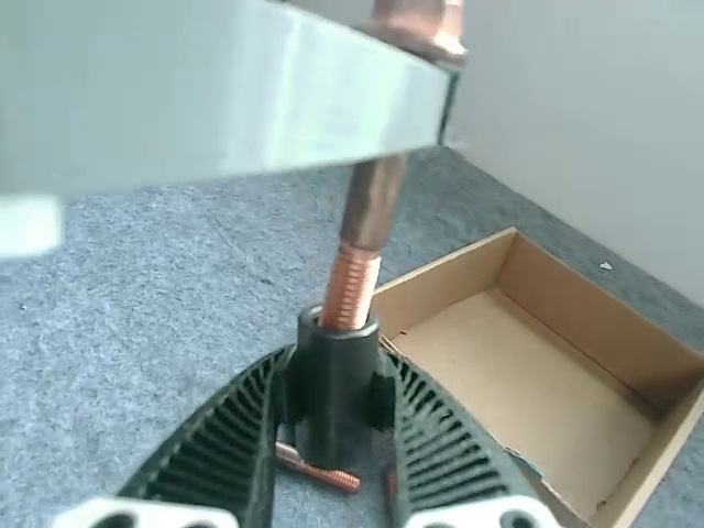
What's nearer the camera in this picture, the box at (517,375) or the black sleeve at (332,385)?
The black sleeve.

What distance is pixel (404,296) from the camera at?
About 29.2 cm.

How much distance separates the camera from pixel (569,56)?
About 43.4 cm.

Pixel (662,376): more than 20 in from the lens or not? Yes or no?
No.

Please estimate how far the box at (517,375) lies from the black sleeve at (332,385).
About 23.3 cm.

